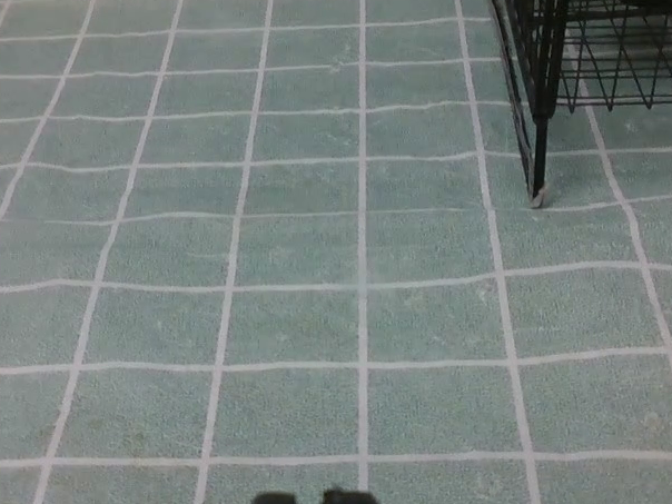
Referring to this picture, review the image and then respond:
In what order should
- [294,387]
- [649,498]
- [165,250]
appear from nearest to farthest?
[649,498] < [294,387] < [165,250]

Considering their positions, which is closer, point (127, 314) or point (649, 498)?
point (649, 498)

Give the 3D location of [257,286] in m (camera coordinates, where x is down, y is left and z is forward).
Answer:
(0.013, 0.029, 0.364)

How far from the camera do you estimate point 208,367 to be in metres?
0.33

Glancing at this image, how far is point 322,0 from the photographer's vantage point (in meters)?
0.55

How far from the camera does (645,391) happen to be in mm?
317

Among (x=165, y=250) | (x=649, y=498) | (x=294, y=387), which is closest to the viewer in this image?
(x=649, y=498)

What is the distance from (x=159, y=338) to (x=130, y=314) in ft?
0.06

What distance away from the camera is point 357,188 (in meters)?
0.41

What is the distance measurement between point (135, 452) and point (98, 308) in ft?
0.23

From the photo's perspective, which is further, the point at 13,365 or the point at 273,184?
the point at 273,184

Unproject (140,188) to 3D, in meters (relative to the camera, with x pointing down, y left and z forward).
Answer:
(-0.026, 0.081, 0.418)

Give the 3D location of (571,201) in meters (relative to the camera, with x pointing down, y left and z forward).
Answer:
(-0.019, -0.091, 0.397)

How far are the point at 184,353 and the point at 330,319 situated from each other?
0.05 m

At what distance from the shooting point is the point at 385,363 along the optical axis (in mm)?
331

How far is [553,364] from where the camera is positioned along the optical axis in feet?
1.08

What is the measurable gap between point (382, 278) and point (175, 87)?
174mm

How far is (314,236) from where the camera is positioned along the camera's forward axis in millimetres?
387

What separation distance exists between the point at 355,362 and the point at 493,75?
0.654 ft

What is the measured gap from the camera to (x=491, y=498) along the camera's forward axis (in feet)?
0.94

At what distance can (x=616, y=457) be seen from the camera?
29.6 centimetres

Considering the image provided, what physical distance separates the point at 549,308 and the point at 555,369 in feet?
0.10
